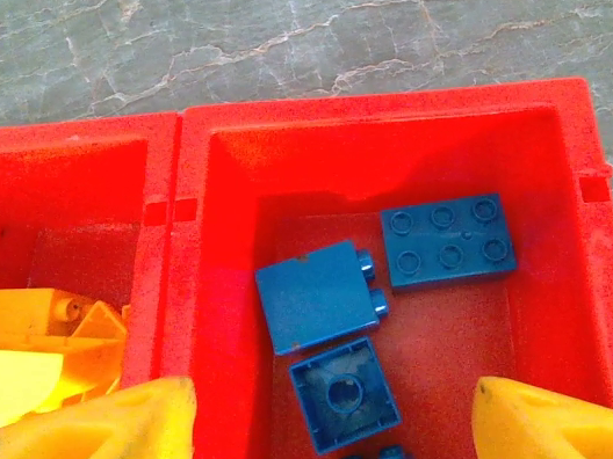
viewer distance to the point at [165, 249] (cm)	13.0
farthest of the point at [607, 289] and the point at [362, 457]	point at [362, 457]
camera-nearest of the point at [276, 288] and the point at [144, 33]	point at [276, 288]
